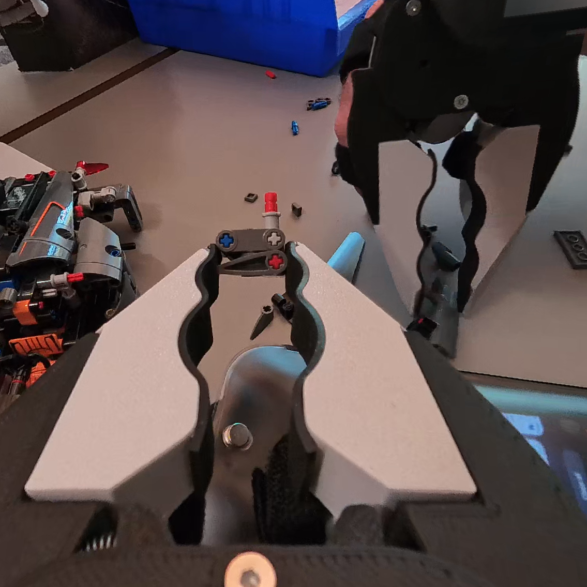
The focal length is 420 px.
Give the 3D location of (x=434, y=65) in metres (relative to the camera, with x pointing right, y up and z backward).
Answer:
(0.057, 0.096, -0.181)

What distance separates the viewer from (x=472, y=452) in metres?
0.072

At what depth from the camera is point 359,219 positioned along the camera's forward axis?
31.2 cm

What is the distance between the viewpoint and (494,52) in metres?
0.179

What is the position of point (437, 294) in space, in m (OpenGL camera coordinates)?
(0.085, 0.000, -0.262)

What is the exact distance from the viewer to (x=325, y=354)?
8.9cm

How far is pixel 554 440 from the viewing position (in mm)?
197

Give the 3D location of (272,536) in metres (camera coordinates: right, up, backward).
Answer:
(-0.010, -0.096, -0.166)

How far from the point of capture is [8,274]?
7.64 inches

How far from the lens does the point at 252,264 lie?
0.443 feet

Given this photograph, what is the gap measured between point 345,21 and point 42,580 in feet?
1.596

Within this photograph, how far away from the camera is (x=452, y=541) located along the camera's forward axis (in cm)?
5.9

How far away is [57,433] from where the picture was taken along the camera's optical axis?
0.221 ft
